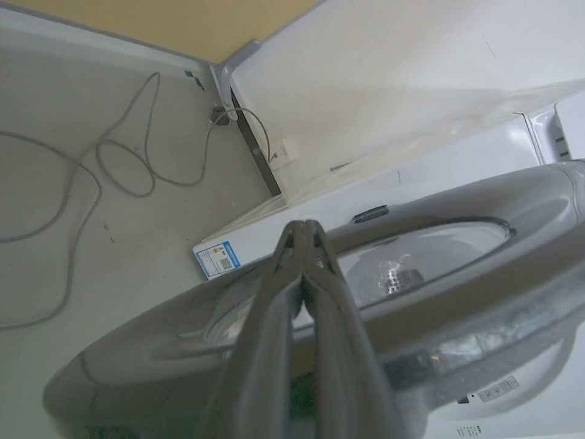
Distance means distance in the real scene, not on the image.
The distance separating the spot at (209, 82) and the spot at (41, 167) is roughly 687 millimeters.
Looking at the spot at (41, 167) and the spot at (443, 92), the one further back is the spot at (443, 92).
The distance between the lens and the spot at (89, 71) is 691 millimeters.
The actual distance between the spot at (242, 32) and the spot at (282, 125) is close to 350 millimeters.
The camera is separated from the spot at (242, 32) by 867 millimeters.
